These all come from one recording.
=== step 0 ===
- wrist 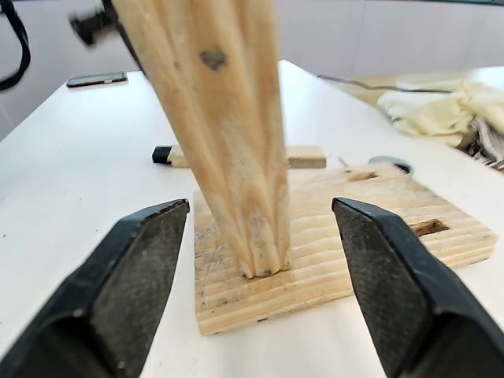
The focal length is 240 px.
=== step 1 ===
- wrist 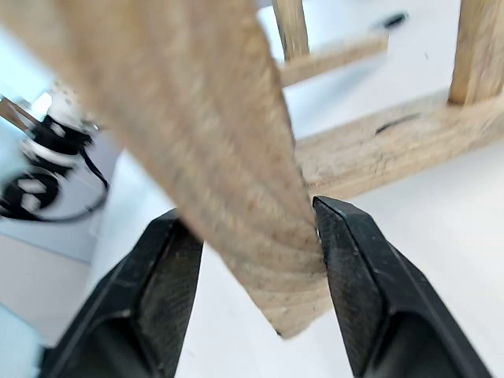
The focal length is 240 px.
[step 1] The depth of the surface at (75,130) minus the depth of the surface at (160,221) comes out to 232 millimeters.
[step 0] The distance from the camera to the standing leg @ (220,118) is 88 millimeters.
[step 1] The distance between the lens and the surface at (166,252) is 61 millimeters.
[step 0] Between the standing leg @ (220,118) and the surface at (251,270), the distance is 97 millimeters.
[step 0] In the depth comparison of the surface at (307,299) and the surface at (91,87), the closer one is the surface at (307,299).
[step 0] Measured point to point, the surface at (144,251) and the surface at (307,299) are 116 millimeters apart.
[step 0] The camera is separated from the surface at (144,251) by 66 millimeters.
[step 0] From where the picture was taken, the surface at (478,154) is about 356 millimeters away.
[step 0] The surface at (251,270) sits 148 millimeters from the camera.
